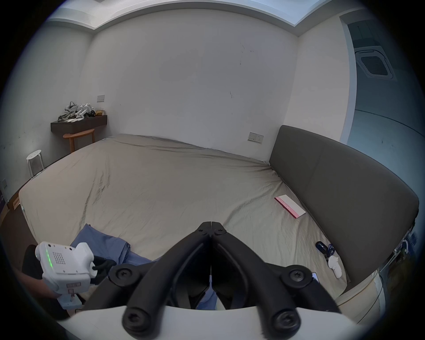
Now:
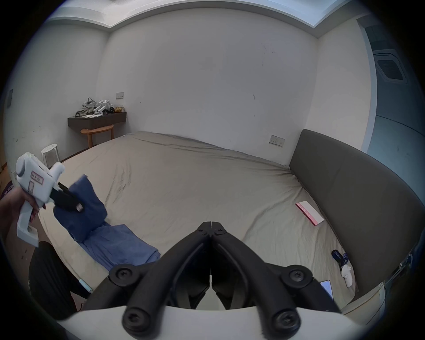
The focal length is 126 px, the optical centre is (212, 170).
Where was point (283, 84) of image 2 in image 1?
[261, 82]
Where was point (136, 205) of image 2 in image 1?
[114, 205]
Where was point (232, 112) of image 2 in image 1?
[210, 111]
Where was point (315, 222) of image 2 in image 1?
[296, 215]
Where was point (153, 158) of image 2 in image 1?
[132, 160]
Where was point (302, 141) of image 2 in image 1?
[281, 137]
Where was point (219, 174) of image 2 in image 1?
[196, 172]
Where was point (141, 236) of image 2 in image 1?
[118, 234]
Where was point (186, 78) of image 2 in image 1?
[164, 79]
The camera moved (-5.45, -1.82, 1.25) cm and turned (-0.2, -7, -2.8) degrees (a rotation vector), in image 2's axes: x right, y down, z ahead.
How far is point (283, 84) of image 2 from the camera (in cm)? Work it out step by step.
Match in image 1: (261, 82)
Lens distortion: too large to triangulate
Depth by eye: about 101.1 cm
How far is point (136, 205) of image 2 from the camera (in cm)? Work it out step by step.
Match in image 1: (114, 205)
Lens distortion: too large to triangulate
Depth by eye: about 47.2 cm
